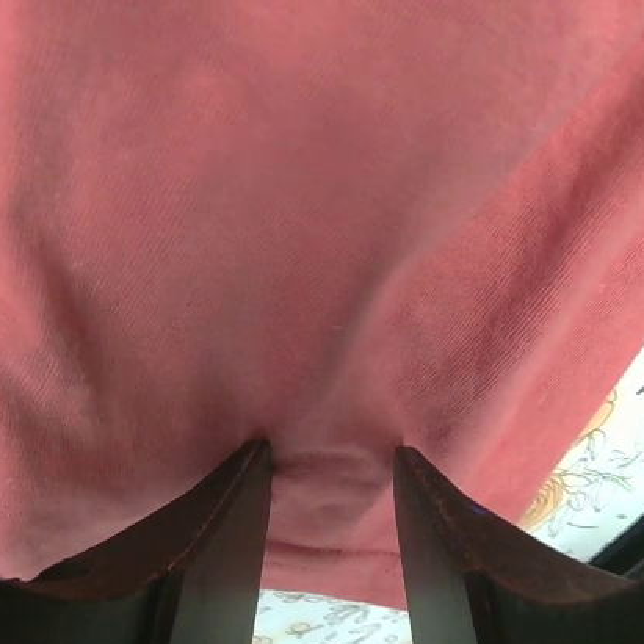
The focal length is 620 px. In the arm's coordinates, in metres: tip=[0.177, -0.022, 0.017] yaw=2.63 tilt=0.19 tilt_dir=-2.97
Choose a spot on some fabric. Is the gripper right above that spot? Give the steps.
Fabric: at (162, 234)
Where the gripper would land: (329, 456)
Offset right in the image ≈ -0.029 m
Offset up in the image ≈ 0.060 m
Image right, in the arm's axes = (cos(yaw), sin(yaw)) = (cos(2.63), sin(2.63)) = (-0.872, 0.490)
Image up, in the arm's axes = (-sin(yaw), cos(yaw)) = (-0.490, -0.872)
Move = offset right · image right + offset up · image up = -0.029 · (-0.872, 0.490) + 0.060 · (-0.490, -0.872) = (-0.004, -0.067) m
New position = tip + move = (0.177, -0.022) + (-0.004, -0.067) = (0.173, -0.089) m
Distance to move = √((-0.004)² + (-0.067)²) = 0.067 m
Lined up (within 0.02 m)? 0.067 ≥ 0.02, so no
